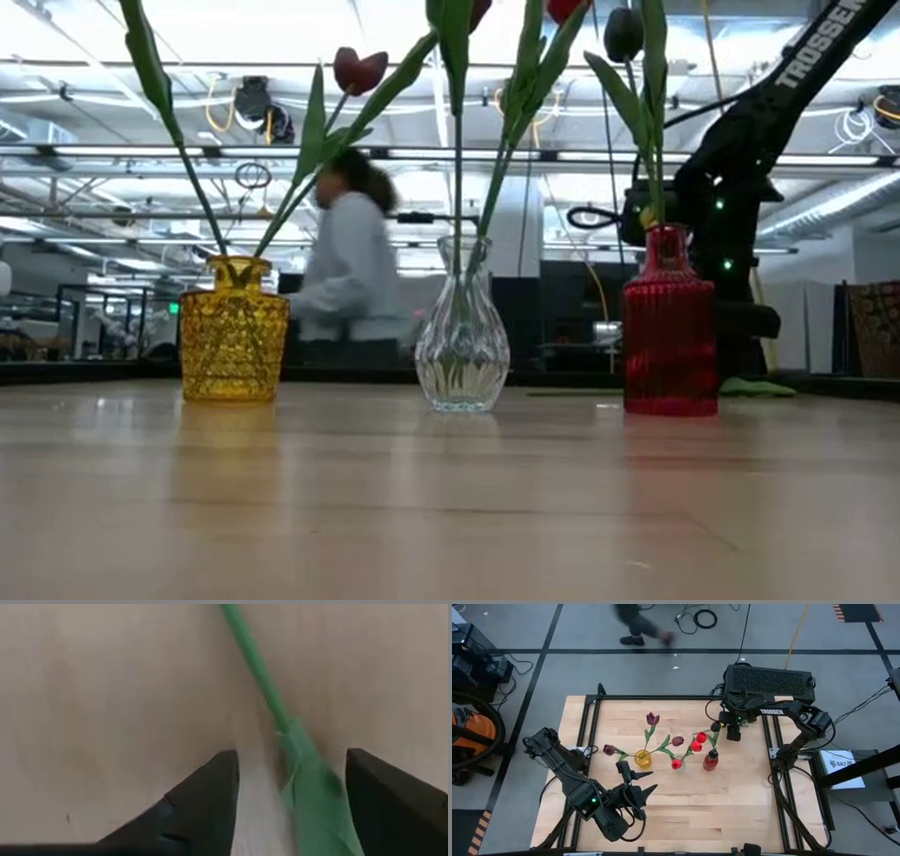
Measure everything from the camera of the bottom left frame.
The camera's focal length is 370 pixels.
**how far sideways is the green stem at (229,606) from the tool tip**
Left: 17 mm

